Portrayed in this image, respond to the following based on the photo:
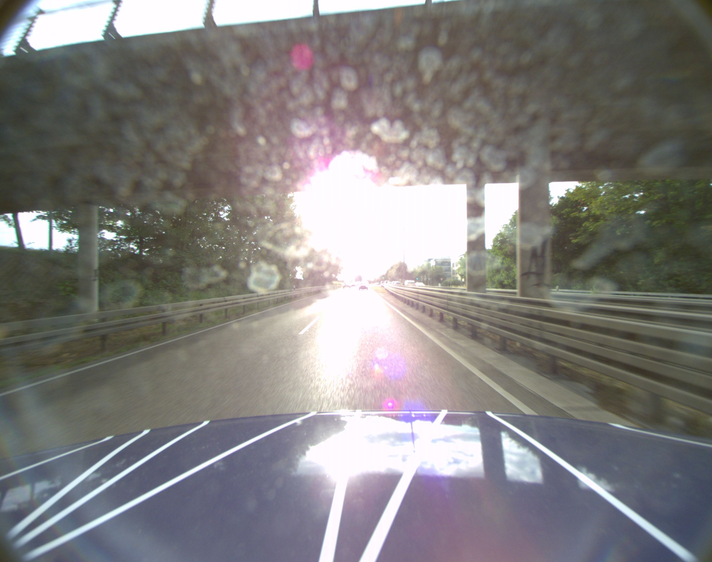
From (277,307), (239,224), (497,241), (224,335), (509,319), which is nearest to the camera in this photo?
(509,319)

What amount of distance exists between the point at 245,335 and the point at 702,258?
24596 mm

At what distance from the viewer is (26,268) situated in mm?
10290

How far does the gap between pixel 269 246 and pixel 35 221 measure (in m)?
17.8

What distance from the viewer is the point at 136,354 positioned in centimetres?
633

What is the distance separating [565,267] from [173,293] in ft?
106

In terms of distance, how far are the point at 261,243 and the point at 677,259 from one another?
32552mm

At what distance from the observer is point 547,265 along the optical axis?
16.4 feet

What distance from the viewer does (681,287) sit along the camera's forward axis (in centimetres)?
1496

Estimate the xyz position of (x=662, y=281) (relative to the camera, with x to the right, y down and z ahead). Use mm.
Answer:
(19409, 20, 15830)

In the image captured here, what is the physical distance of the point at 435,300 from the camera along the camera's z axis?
9.01m

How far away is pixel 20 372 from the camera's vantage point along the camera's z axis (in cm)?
549

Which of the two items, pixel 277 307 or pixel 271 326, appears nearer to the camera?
pixel 271 326

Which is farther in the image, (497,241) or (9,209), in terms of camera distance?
(497,241)

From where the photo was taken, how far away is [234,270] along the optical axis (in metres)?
21.4

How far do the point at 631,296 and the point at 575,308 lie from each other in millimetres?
20485

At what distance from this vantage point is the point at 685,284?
14.7 meters

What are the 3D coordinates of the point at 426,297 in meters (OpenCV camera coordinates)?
(2.87, 0.69, 10.29)

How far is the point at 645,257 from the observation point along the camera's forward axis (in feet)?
57.0

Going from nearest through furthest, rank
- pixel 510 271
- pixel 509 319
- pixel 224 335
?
pixel 509 319, pixel 224 335, pixel 510 271

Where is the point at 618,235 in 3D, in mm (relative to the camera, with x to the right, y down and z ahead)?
(20049, -3432, 19151)

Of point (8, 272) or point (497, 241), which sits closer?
point (8, 272)

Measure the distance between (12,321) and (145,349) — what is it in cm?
472
